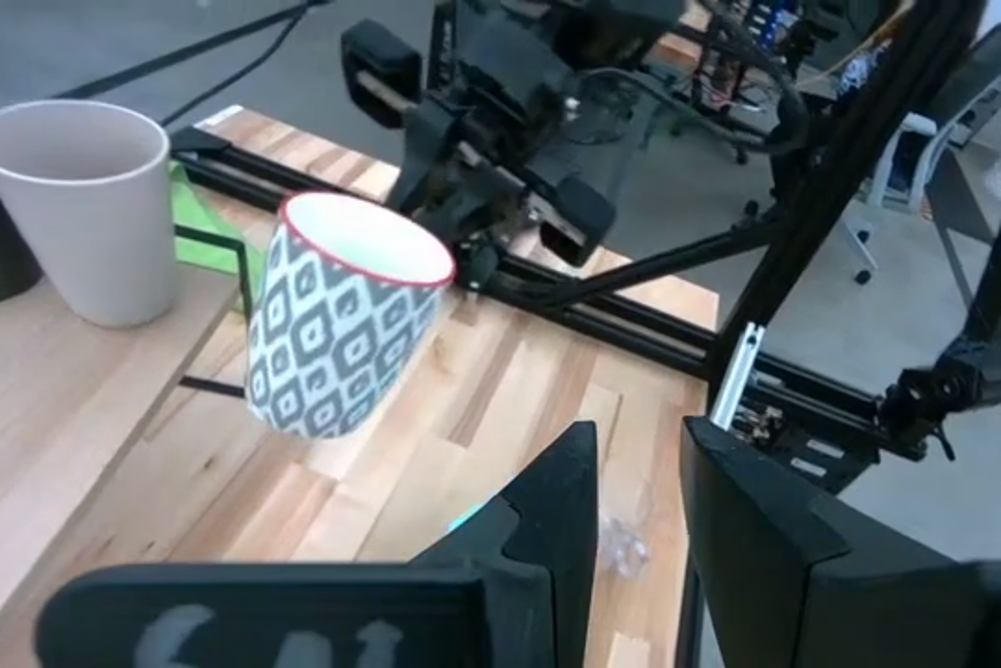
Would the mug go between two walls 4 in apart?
yep
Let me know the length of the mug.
4.9 in
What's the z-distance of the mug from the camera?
10.7 in
